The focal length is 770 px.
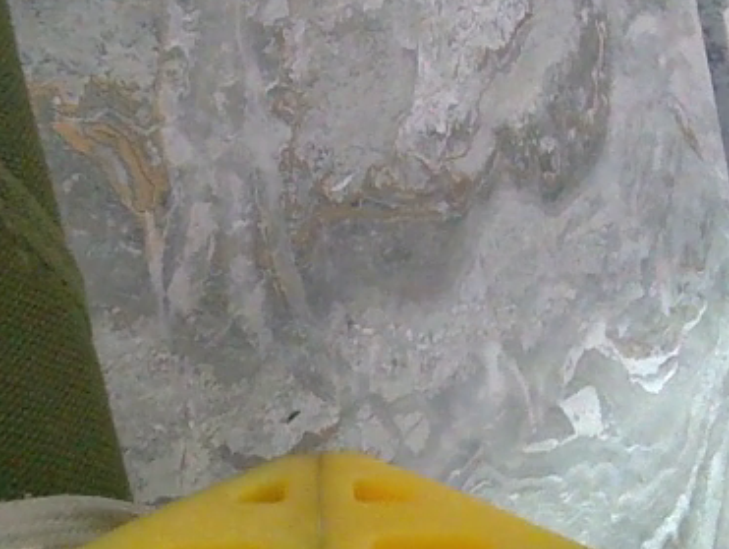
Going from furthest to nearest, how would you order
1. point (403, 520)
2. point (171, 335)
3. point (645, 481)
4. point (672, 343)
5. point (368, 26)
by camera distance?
point (672, 343) → point (645, 481) → point (368, 26) → point (171, 335) → point (403, 520)

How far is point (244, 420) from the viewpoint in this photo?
183mm

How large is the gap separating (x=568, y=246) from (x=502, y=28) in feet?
0.295

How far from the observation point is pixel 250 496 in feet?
0.267

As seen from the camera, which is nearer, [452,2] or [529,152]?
[452,2]

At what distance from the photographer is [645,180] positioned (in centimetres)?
37.4

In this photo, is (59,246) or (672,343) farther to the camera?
(672,343)

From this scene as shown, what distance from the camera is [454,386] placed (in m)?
0.249

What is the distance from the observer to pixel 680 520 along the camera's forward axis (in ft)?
1.281

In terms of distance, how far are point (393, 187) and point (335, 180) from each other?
0.026 m

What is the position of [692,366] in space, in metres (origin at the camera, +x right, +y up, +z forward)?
(0.166, -0.046, 0.411)

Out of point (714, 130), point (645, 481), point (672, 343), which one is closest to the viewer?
point (645, 481)

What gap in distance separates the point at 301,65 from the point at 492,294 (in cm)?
10.9

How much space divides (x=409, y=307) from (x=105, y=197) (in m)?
0.105

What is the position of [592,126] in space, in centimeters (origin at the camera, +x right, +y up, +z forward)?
(9.6, 6.3, 33.1)

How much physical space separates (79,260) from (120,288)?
1.1 centimetres

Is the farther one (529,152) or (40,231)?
(529,152)

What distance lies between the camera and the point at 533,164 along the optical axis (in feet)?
0.955

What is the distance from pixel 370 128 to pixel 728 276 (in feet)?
1.041

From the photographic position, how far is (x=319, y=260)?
0.203m

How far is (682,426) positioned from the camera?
0.398 metres

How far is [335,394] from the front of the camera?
207 mm

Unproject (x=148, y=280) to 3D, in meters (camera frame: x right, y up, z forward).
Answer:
(-0.046, -0.001, 0.163)
